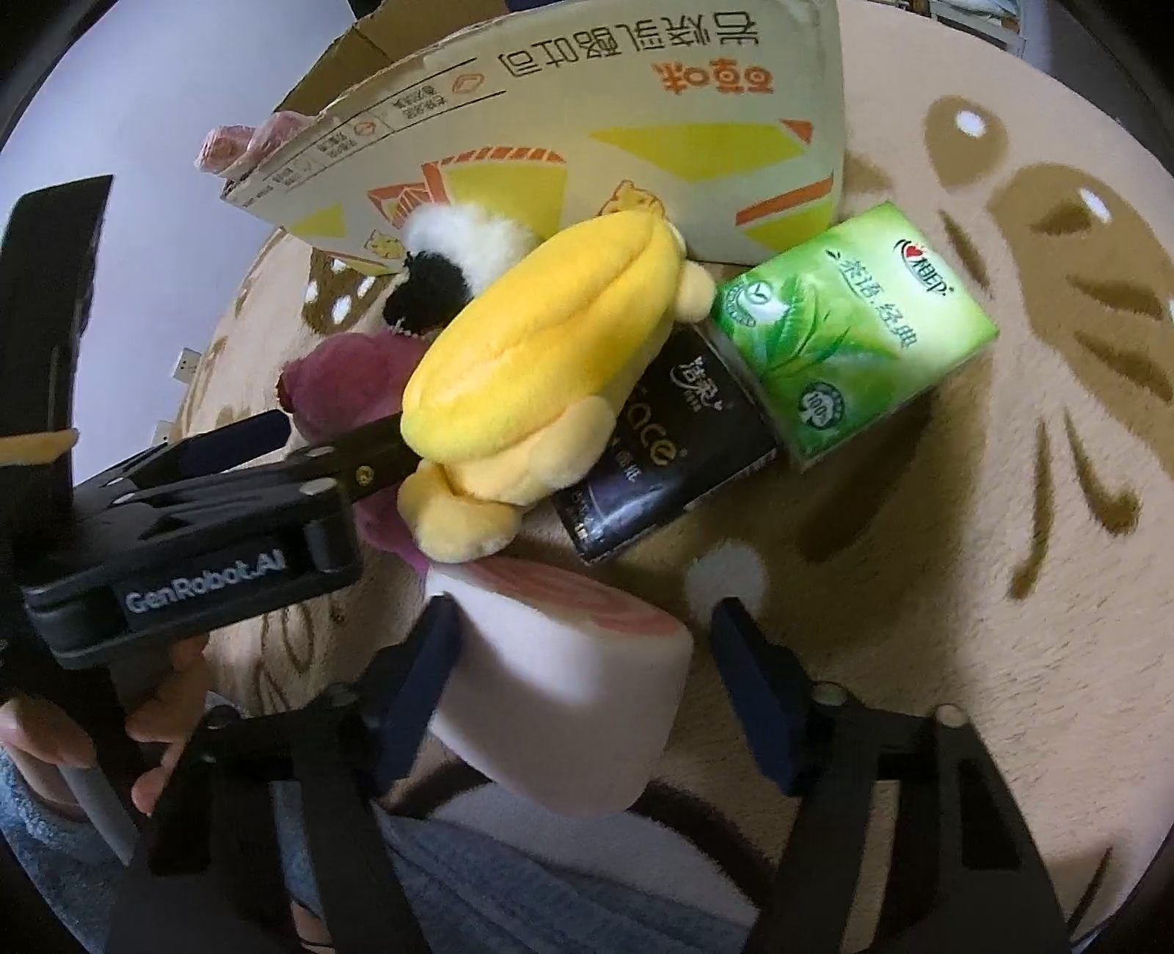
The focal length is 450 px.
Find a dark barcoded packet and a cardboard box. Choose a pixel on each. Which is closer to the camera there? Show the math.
Dark barcoded packet: at (690, 428), depth ~ 11.7 cm
Cardboard box: at (703, 111), depth ~ 7.6 cm
Comparison: 7.6 < 11.7
Closer: cardboard box
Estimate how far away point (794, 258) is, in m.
0.103
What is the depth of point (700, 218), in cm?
12.1
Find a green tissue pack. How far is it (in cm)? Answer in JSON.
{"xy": [858, 319], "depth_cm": 9.4}
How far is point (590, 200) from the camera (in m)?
0.126
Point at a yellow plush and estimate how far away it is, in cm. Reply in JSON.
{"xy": [515, 398], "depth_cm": 9.0}
